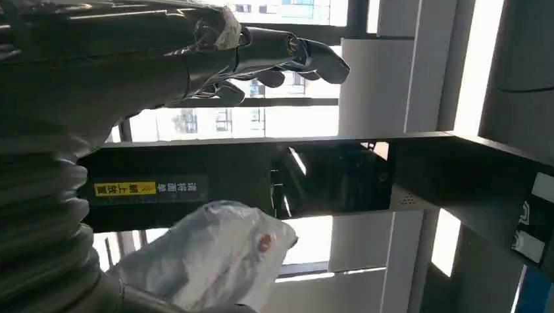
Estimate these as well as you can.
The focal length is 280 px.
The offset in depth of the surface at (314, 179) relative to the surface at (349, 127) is -1.885 m.
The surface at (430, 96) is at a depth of 2.368 m.
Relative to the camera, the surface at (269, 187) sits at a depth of 0.491 m.
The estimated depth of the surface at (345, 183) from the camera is 0.508 m.
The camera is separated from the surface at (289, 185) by 0.495 m.
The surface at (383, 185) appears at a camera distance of 0.520 m.
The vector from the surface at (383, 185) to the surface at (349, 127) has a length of 1.934 m.
